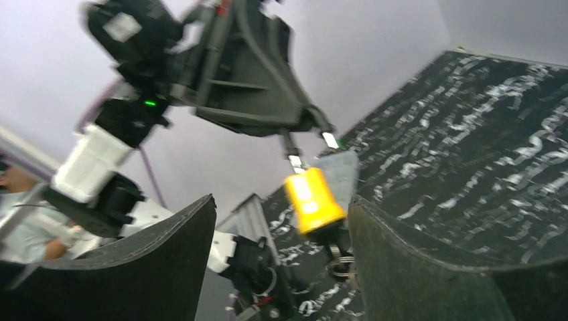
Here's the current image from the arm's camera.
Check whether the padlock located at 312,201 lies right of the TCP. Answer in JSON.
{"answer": true}
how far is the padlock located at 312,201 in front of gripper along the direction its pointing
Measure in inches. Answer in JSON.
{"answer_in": 0.3}
